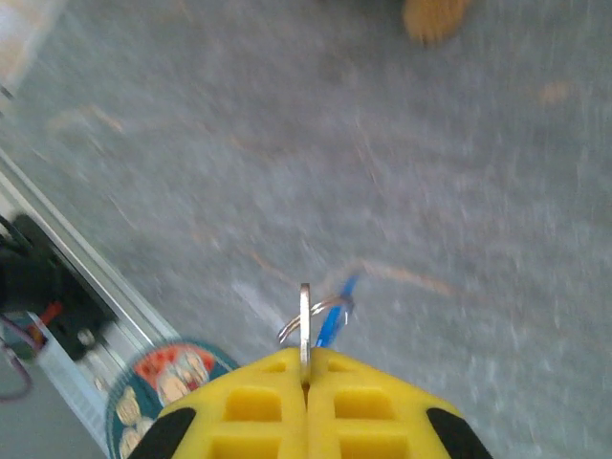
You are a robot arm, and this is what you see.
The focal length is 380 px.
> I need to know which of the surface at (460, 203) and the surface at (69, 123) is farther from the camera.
the surface at (69, 123)
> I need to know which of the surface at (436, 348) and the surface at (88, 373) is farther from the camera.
the surface at (88, 373)
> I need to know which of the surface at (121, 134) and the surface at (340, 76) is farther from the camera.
the surface at (121, 134)
